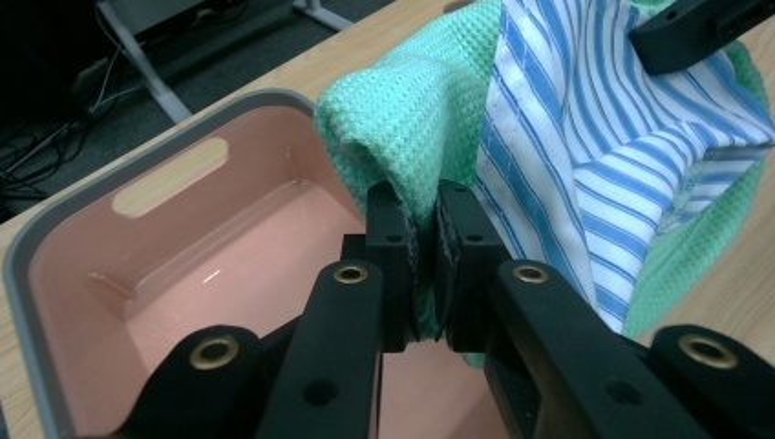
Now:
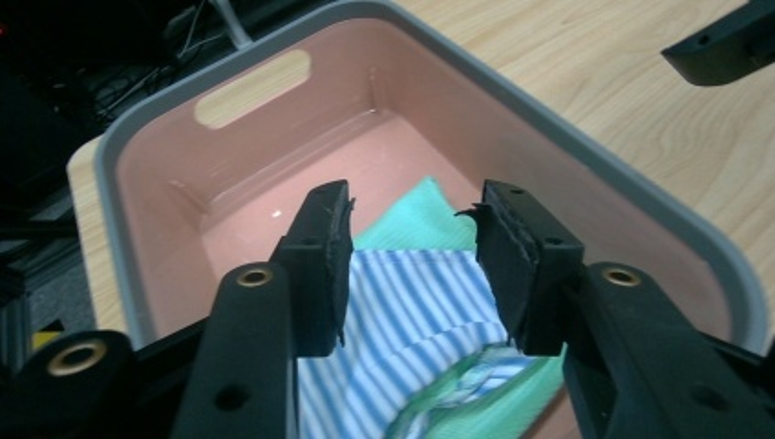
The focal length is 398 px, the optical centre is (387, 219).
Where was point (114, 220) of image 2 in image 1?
[29, 333]
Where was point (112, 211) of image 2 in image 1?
[26, 323]
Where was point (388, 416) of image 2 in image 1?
out of view
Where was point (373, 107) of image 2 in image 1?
[293, 178]
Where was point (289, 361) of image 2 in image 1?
on the gripper
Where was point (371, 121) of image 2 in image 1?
[293, 192]
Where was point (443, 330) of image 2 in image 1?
hidden
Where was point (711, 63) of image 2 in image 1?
moved
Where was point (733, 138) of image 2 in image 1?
hidden
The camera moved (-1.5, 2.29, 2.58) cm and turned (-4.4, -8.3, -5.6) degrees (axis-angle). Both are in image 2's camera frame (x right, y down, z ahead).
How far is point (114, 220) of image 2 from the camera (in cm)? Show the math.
In image 1: (29, 333)
Lens distortion: small
Corrected for the turn = (29, 333) rotated by (4.4, 8.3, 5.6) degrees = (119, 262)
Parallax in y = 262 - 220 = 42 px
Pixels from centre = 262 - 219 = 43 px
Depth = (focal length * move down - pixels from centre * move ahead) / parallax = (398 * 2.29 - 43 * 2.58) / 42 = (911.42 - 110.94) / 42 = 800.48 / 42 = 19.1 cm
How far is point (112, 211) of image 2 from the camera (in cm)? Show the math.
In image 1: (26, 323)
Lens distortion: small
Corrected for the turn = (26, 323) rotated by (4.4, 8.3, 5.6) degrees = (117, 253)
Parallax in y = 253 - 211 = 42 px
Pixels from centre = 253 - 219 = 34 px
Depth = (focal length * move down - pixels from centre * move ahead) / parallax = (398 * 2.29 - 34 * 2.58) / 42 = (911.42 - 87.72) / 42 = 823.7 / 42 = 19.6 cm
